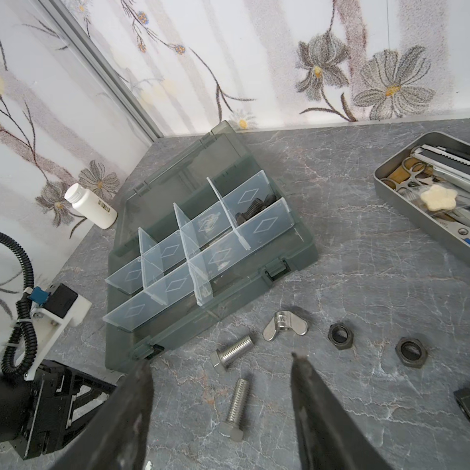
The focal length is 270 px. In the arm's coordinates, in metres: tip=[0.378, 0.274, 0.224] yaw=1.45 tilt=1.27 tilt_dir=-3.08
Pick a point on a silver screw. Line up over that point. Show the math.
Silver screw: at (229, 429)
Spot straight below the gripper: (341, 441)
Gap right in the image ≈ -0.094 m
Gap up in the image ≈ 0.013 m
Image right, in the arm's axes = (cos(yaw), sin(yaw)) = (cos(1.45), sin(1.45)) = (0.121, 0.993)
Image up, in the arm's axes = (-sin(yaw), cos(yaw)) = (-0.993, 0.121)
Move = gap right × image right + gap up × image up = -0.094 × (0.121, 0.993) + 0.013 × (-0.993, 0.121) = (-0.024, -0.092) m
New position = tip + move = (0.378, 0.274) + (-0.024, -0.092) = (0.354, 0.182) m
Distance to move = √((-0.024)² + (-0.092)²) = 0.095 m
Lined up before the move (within 0.02 m)? 0.095 ≥ 0.02, so no
